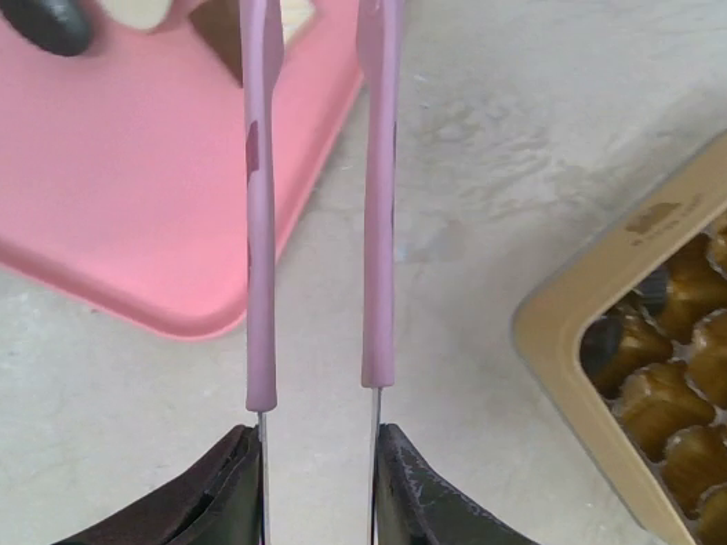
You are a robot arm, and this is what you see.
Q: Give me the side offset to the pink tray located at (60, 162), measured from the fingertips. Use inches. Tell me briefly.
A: That's 4.6 inches to the left.
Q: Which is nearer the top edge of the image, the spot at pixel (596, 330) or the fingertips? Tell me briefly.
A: The spot at pixel (596, 330) is nearer the top of the image than the fingertips.
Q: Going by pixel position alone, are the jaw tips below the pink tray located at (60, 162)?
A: Yes.
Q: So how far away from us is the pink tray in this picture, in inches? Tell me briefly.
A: About 9.9 inches.
